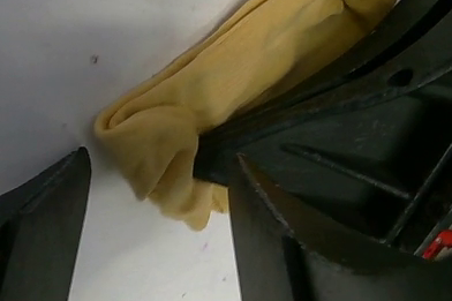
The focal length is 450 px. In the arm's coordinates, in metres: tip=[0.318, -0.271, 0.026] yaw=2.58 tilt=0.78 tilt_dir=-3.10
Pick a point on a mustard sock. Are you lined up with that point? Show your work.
Mustard sock: at (317, 12)
Going straight down, the gripper lands at: (150, 157)
Error right in the image ≈ 0.083 m
Error up in the image ≈ 0.036 m
Image right, in the arm's axes = (cos(yaw), sin(yaw)) = (cos(2.58), sin(2.58)) = (-0.846, 0.533)
Image up, in the arm's axes = (-sin(yaw), cos(yaw)) = (-0.533, -0.846)
Move = error right × image right + error up × image up = 0.083 × (-0.846, 0.533) + 0.036 × (-0.533, -0.846) = (-0.089, 0.014) m
New position = tip + move = (0.318, -0.271) + (-0.089, 0.014) = (0.229, -0.257) m
Distance to move = √((-0.089)² + 0.014²) = 0.090 m
Lined up (within 0.02 m)? 0.090 ≥ 0.02, so no
